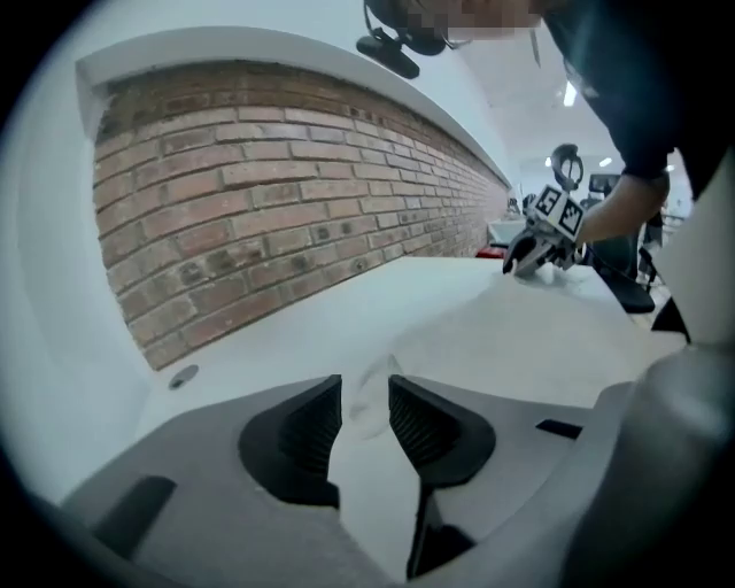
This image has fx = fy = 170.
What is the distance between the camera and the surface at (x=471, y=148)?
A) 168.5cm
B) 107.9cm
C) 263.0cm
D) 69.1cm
B)
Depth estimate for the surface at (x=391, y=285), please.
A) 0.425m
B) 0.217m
A)
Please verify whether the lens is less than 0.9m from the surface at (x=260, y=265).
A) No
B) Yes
B)
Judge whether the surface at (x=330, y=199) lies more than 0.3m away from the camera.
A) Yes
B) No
A)
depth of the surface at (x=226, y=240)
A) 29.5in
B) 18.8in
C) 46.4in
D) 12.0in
D)
